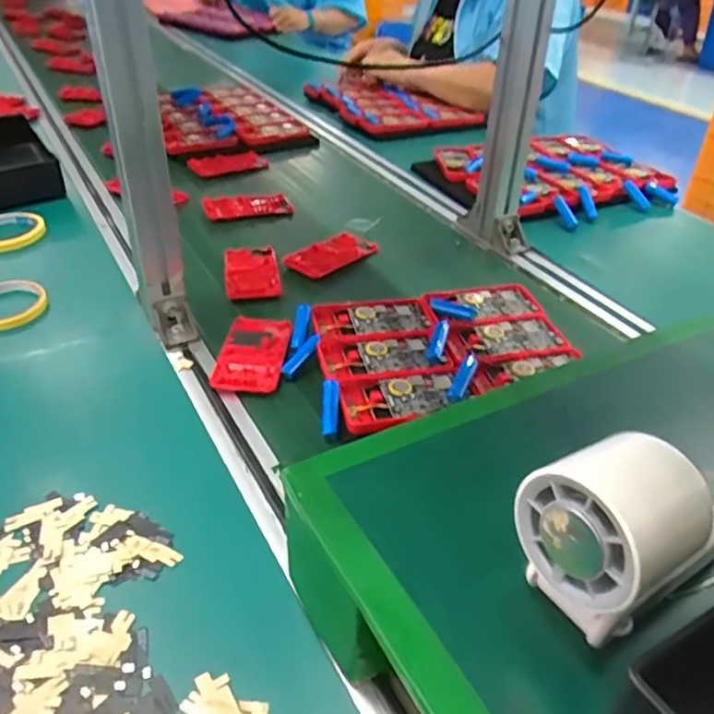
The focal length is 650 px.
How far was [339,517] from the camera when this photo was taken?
14.37 inches

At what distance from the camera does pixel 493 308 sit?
27.25 inches

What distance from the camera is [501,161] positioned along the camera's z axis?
2.555 feet

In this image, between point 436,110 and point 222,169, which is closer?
point 222,169

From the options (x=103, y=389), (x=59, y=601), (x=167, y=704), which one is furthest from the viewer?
(x=103, y=389)

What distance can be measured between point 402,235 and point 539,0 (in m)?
0.299

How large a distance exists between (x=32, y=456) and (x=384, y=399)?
3.044 ft

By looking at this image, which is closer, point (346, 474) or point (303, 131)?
point (346, 474)

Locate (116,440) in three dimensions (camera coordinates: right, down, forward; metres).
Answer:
(-0.459, 0.159, 1.250)

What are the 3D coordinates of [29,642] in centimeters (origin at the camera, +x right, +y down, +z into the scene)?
(-20.3, 17.7, 40.6)

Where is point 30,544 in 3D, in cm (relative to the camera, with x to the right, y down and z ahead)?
(-23.4, 13.4, 46.9)

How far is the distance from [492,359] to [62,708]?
436mm

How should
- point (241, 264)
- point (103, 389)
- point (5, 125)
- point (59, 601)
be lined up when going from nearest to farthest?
point (59, 601)
point (241, 264)
point (5, 125)
point (103, 389)

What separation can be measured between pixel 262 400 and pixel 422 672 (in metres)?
0.334

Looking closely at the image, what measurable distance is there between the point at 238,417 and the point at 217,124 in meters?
0.682

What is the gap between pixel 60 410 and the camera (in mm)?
1166

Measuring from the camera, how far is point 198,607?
1055 millimetres

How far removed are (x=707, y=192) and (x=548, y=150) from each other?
79.6 cm

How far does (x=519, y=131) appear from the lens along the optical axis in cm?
76.7

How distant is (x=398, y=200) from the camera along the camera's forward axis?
91.8cm

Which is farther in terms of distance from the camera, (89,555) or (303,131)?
(303,131)

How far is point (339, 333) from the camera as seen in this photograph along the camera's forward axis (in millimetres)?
651

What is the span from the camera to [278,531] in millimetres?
490
